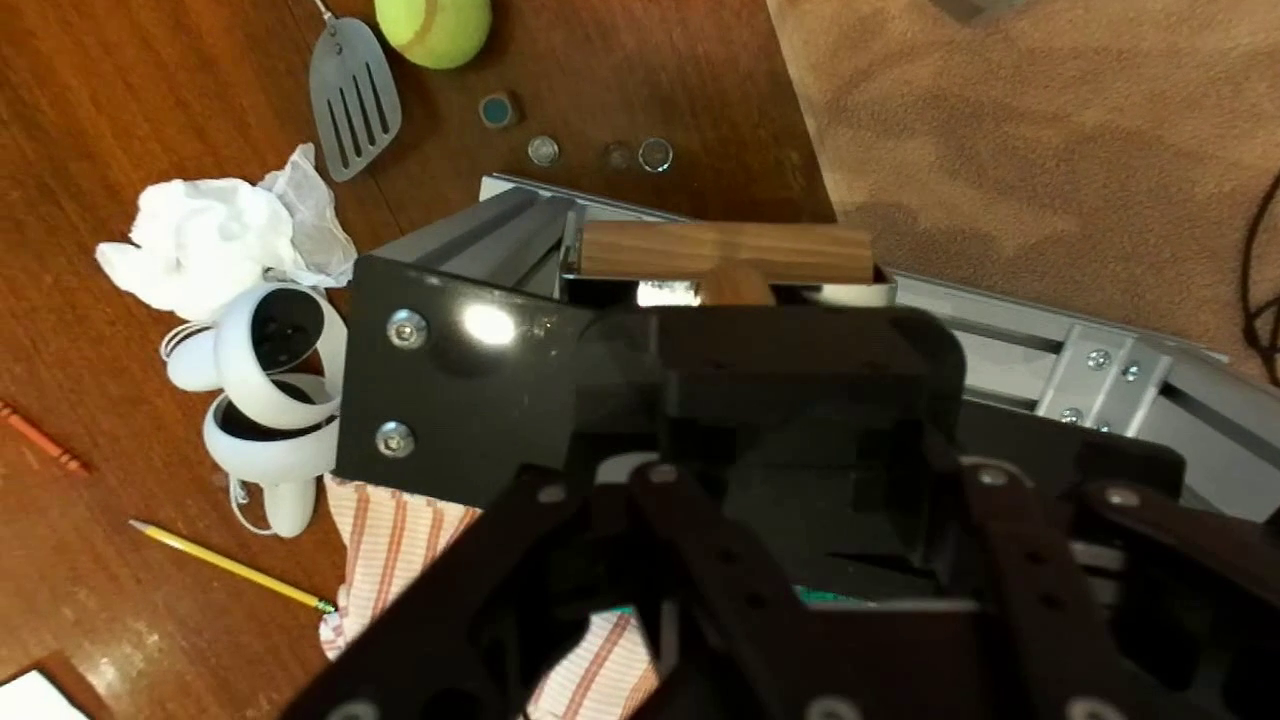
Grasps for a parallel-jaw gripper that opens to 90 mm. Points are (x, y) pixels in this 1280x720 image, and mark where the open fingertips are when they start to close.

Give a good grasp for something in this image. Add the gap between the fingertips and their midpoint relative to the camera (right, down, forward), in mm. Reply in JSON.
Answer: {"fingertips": [[471, 115], [534, 107]], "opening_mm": 41, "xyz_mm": [-89, -157, 458]}

